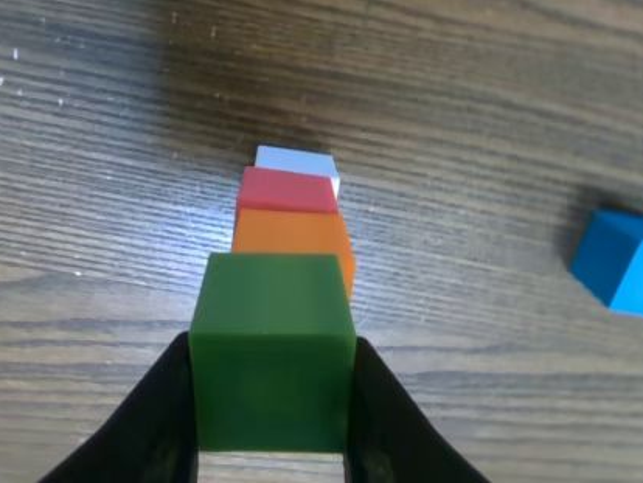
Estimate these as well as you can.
1. Would you say the loose blue cube at (642, 261) is left or right of the gripper?
right
2. how far till the fingertips are even with the loose blue cube at (642, 261)
No need to be exact.
60 mm
3. how far should the hand go to the side and up or down to be in front of the plain green cube at (272, 331)
No need to be exact.
right by 1 mm, up by 17 mm
4. How far away from the fingertips is the stacked orange cube at (294, 232)? No need to be exact.
32 mm
